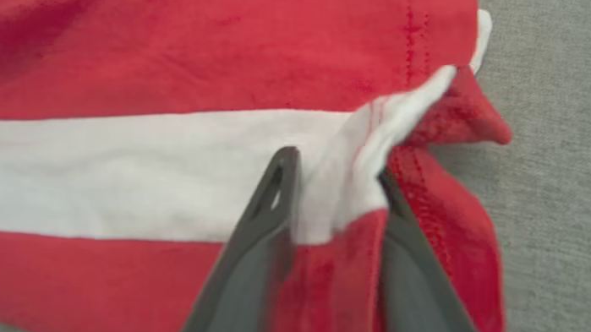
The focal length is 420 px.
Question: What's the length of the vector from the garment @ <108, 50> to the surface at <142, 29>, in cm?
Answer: 1.3 cm.

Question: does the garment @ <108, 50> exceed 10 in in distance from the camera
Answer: No.

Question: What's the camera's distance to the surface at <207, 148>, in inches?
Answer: 4.6 in.

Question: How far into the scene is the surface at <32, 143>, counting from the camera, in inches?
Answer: 5.1 in.

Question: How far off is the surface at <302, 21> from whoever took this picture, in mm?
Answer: 121 mm.

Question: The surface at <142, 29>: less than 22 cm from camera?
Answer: Yes.

